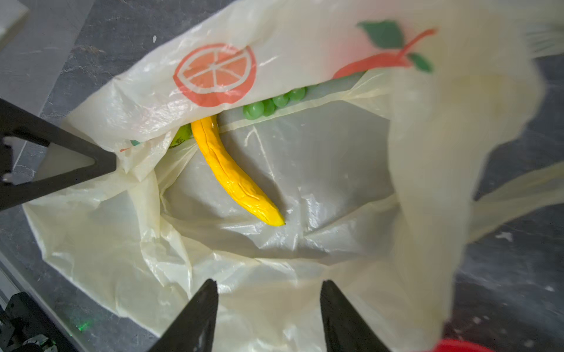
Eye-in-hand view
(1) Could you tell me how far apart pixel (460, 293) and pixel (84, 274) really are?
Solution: approx. 32.6 cm
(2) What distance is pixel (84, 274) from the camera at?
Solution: approx. 16.6 cm
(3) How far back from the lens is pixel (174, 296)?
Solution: approx. 18.1 cm
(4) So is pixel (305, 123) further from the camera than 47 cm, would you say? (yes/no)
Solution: no
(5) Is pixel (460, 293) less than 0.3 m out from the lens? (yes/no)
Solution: yes
